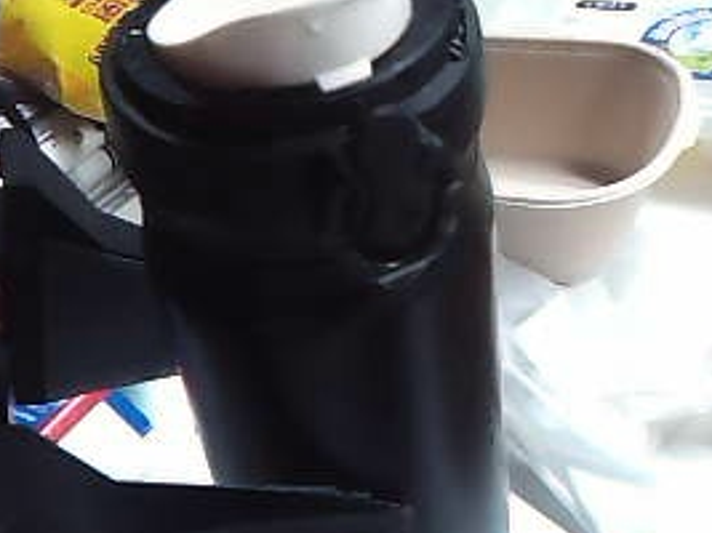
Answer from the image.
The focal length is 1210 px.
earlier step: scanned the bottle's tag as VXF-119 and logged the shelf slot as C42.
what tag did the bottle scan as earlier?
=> the bottle's tag was scanned as VXF-119.
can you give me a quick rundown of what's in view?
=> a black bottle with a pale top stands in front, with dark gripper parts reaching in from the left. behind it on the right is an empty-looking beige container, with some whitish, see-through plastic-looking material below it. there's also something yellow at the top left and some red and blue pieces at the lower left.
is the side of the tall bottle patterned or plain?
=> it looks plain, with a smooth dark surface and no pattern on it.
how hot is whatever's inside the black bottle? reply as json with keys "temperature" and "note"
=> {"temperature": null, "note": "can't tell the temperature from a photo"}
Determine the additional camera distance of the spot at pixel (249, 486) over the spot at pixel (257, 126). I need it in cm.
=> 4.9 centimetres
